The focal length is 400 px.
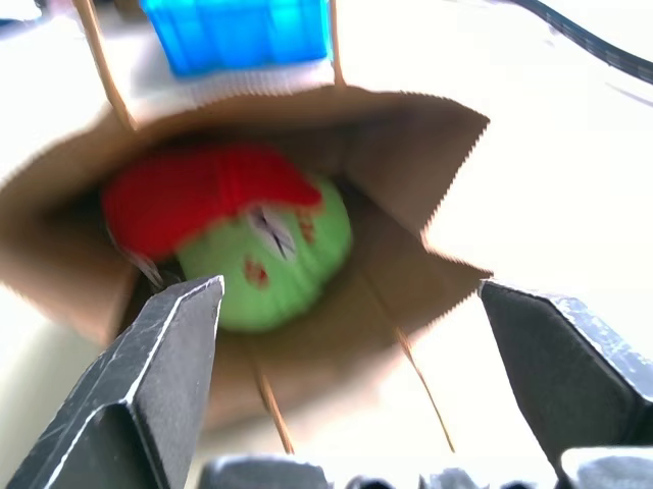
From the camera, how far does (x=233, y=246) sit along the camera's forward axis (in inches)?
7.49

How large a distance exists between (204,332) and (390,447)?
109 millimetres

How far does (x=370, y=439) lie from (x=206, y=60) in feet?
1.25

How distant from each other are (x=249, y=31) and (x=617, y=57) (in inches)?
12.76

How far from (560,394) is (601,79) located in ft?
1.16

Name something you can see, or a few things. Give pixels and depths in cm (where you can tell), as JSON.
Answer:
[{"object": "red chili toy", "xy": [195, 194]}, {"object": "green frog toy", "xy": [269, 265], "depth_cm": 19.3}]

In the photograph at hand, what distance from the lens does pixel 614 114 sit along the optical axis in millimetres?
300

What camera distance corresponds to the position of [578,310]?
73 millimetres

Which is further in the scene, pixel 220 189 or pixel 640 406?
pixel 220 189

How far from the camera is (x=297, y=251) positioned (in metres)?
0.20

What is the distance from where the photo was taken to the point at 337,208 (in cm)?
21.2

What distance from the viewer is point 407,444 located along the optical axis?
0.16 meters

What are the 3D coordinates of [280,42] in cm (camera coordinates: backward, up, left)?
(-39.6, 20.1, 4.1)

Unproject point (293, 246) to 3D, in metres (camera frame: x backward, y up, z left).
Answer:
(-0.197, -0.001, 0.014)

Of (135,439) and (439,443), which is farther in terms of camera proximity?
(439,443)

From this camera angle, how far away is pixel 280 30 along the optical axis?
1.277 ft

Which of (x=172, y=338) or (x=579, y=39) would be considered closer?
(x=172, y=338)

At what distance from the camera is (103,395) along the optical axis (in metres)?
0.06
